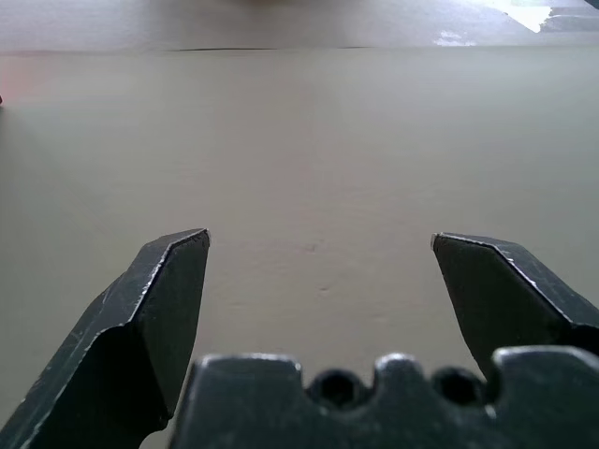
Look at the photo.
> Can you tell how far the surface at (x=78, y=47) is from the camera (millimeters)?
247 mm
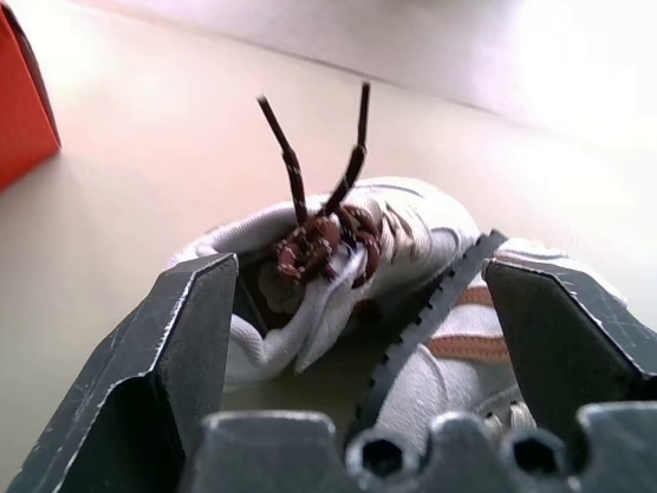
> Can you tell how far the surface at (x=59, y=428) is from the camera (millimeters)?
55 mm
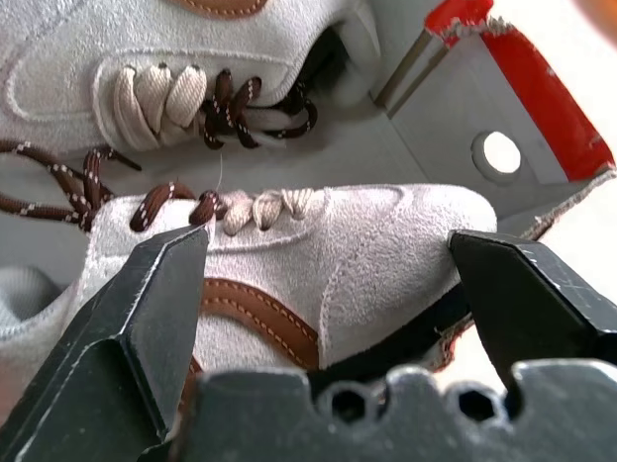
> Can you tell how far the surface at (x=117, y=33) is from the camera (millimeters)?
117 mm
